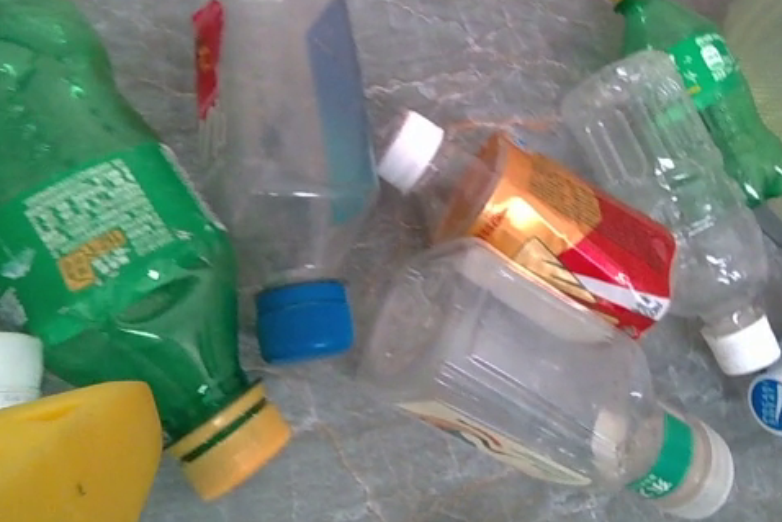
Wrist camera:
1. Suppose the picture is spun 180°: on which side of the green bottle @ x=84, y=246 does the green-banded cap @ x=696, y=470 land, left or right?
Left.
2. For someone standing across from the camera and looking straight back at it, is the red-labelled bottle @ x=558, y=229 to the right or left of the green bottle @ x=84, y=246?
Left.
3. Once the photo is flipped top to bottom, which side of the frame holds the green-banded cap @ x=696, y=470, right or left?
Right.
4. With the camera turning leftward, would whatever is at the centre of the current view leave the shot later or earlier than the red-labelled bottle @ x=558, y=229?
Later.
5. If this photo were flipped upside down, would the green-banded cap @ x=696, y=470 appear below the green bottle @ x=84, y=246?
No.
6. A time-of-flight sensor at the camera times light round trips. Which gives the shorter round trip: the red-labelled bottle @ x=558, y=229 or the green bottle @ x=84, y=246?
The green bottle.
